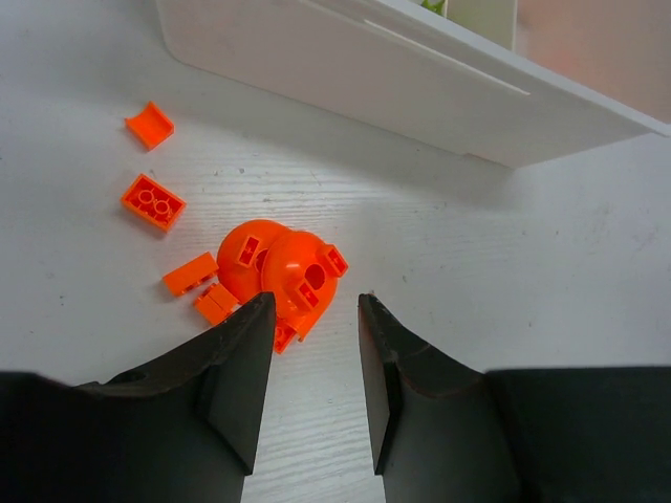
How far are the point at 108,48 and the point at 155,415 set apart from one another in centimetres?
20.9

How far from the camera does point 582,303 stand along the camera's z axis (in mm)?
301

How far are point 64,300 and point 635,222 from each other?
0.402 meters

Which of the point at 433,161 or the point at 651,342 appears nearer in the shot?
the point at 433,161

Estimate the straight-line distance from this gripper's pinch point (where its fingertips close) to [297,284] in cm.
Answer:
4.5

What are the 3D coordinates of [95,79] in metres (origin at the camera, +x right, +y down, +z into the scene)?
(-0.115, -0.085, 0.193)

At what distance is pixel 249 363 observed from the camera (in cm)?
10.2

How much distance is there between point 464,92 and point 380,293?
0.376 feet

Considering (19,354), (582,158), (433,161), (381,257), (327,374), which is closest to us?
(19,354)

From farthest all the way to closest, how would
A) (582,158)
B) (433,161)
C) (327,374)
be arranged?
1. (582,158)
2. (433,161)
3. (327,374)

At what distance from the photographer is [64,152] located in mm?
184

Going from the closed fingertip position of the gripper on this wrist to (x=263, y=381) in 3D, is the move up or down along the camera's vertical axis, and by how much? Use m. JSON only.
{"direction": "down", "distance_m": 0.021}

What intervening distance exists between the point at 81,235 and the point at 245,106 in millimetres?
104

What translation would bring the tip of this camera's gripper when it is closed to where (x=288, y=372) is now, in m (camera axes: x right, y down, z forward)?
(-0.020, 0.043, 0.063)

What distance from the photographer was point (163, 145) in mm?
201

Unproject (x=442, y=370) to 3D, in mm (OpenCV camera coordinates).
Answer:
(20, 22, 79)

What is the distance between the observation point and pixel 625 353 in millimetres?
313

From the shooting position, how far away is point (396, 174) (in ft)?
0.826

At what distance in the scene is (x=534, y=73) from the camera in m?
0.171

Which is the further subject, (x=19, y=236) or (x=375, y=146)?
(x=375, y=146)

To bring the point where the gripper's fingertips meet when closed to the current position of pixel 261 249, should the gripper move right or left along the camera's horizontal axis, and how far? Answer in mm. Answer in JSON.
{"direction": "left", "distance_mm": 32}

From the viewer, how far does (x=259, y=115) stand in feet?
0.728

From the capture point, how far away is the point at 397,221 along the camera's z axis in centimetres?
24.8

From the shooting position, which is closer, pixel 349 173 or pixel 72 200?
pixel 72 200

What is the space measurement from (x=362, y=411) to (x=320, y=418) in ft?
0.080

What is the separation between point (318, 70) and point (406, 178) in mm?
88

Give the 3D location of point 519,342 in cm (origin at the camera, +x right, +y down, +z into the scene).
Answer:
(12.2, 5.7, 27.4)
